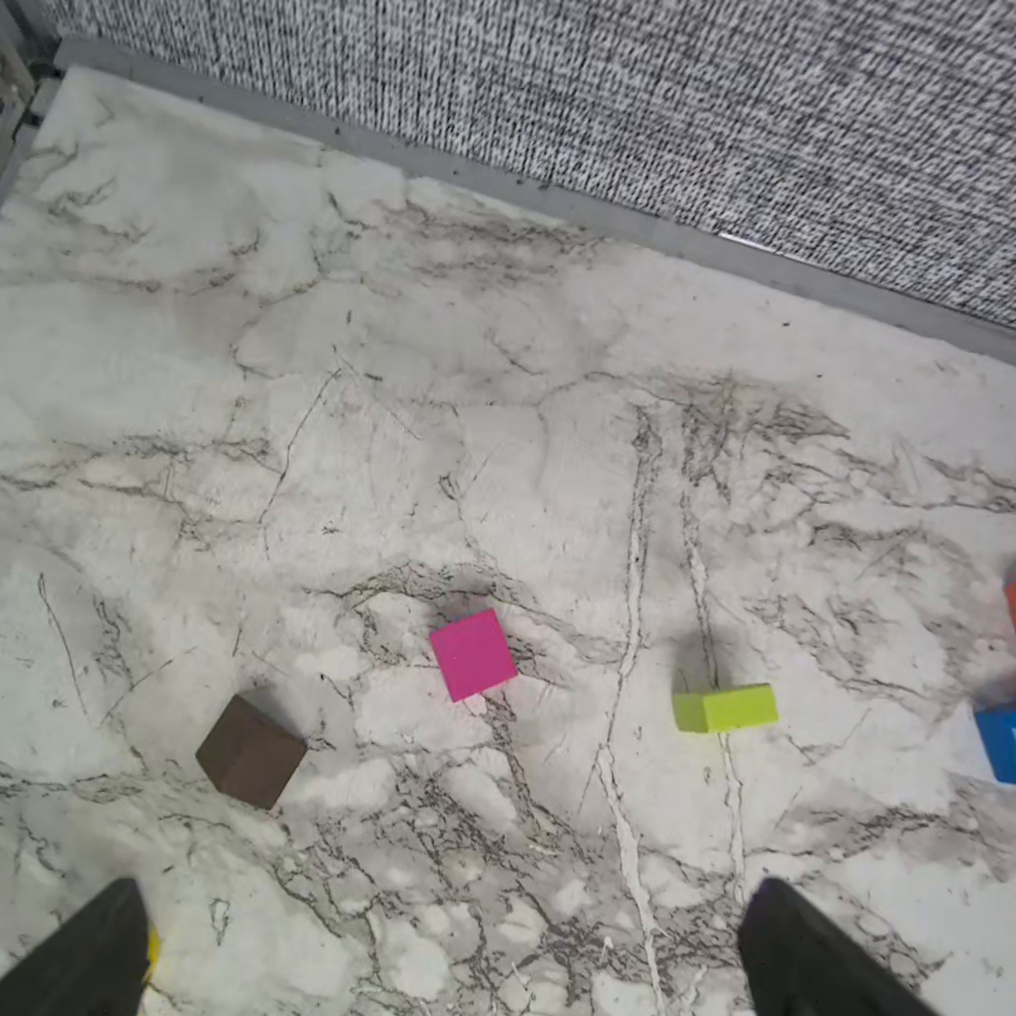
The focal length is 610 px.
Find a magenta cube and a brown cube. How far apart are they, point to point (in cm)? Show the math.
Magenta cube: pixel (473, 655), depth ≈ 26.1 cm
Brown cube: pixel (251, 752), depth ≈ 24.6 cm
Gap in the image plane ≈ 9.6 cm
Depth gap = 26.1 − 24.6 = 1.5 cm
Distance = √(gap in the image plane² + depth gap²) = √(9.6² + 1.5²) = 9.7 cm
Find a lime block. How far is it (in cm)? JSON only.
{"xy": [723, 708], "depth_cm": 24.8}
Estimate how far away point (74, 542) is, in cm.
27.5
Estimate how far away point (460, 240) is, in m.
0.314
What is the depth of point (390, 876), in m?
0.257
